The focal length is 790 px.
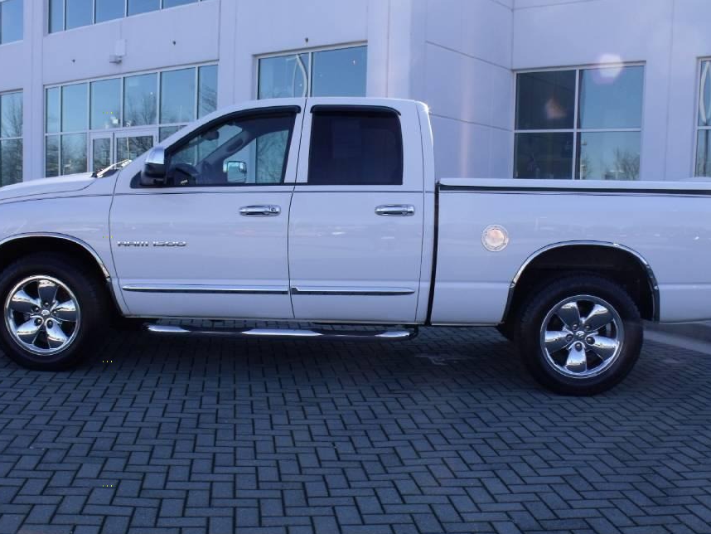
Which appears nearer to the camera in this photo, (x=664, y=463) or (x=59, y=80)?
(x=664, y=463)

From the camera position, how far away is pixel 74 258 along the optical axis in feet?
20.2

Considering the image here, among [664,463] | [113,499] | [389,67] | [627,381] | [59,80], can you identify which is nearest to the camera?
[113,499]

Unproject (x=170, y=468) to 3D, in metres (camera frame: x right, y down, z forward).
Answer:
(-0.97, 1.06, 4.16)

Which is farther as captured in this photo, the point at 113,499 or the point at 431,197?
the point at 431,197

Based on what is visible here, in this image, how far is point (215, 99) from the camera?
18.6 meters

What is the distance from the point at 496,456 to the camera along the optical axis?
451cm

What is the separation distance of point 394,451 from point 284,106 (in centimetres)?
284

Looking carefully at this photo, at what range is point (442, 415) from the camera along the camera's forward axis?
209 inches

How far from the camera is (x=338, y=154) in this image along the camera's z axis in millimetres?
5940

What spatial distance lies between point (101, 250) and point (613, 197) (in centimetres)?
380

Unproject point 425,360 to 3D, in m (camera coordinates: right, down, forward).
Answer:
(0.62, 0.83, 7.01)

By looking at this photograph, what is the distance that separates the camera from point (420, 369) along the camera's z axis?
6.64m

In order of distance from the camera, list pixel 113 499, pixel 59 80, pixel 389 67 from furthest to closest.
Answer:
pixel 59 80 → pixel 389 67 → pixel 113 499

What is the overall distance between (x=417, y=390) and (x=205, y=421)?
1675 mm

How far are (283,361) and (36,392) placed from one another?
202cm

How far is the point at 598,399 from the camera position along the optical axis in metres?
5.88

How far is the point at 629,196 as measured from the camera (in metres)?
5.66

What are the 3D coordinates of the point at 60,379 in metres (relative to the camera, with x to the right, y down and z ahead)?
(-2.22, 0.85, 5.97)

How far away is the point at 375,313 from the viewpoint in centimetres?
584

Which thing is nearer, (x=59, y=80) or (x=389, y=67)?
(x=389, y=67)

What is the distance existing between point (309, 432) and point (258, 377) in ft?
4.67

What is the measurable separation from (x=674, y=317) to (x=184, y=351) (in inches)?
163
